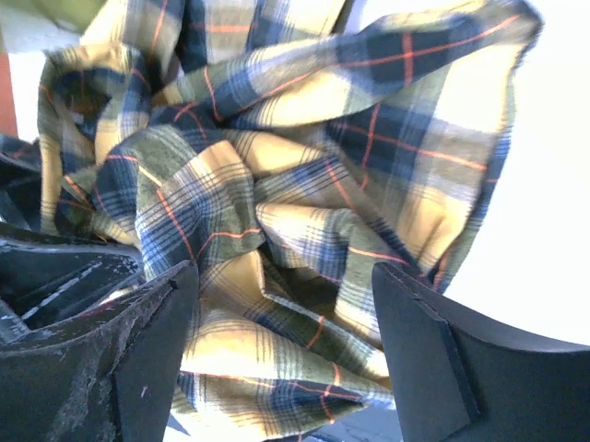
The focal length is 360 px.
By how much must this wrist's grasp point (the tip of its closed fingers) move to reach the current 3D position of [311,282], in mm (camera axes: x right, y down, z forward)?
(15, 22, 111)

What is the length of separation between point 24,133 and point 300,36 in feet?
1.275

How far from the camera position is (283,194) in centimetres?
24.7

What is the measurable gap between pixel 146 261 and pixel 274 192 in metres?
0.093

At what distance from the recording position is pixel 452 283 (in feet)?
0.869

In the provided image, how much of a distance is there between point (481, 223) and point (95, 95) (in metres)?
0.317

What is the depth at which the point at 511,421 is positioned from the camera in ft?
0.203

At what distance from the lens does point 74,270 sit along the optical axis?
20.4cm

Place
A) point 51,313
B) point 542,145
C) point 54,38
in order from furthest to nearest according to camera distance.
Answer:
point 54,38, point 542,145, point 51,313

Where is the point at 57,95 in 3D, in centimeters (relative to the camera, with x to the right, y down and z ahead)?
(-17.9, -9.7, 26.9)

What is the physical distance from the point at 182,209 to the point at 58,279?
79 millimetres

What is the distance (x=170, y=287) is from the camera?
117 mm

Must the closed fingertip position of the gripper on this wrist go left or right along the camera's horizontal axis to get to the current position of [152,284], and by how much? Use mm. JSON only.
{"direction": "left", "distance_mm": 42}

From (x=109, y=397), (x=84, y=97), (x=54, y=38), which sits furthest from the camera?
(x=54, y=38)

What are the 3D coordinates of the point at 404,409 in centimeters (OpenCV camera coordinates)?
(3.4, 5.8, 11.2)

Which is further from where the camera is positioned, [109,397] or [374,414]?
[374,414]

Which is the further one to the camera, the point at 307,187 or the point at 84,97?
the point at 84,97

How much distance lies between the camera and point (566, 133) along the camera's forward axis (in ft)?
0.742

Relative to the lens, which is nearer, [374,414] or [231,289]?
[231,289]

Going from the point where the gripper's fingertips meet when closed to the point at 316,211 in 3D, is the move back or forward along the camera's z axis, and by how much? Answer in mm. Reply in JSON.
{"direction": "forward", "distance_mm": 80}

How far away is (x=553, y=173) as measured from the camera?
23.1cm

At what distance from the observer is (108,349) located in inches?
2.99

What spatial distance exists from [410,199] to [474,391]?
0.206 meters

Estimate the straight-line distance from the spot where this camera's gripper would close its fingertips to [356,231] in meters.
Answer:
0.080

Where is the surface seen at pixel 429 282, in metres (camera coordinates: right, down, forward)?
(0.092, 0.040, 0.248)

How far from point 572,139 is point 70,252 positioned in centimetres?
30.9

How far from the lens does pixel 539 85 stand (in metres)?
0.228
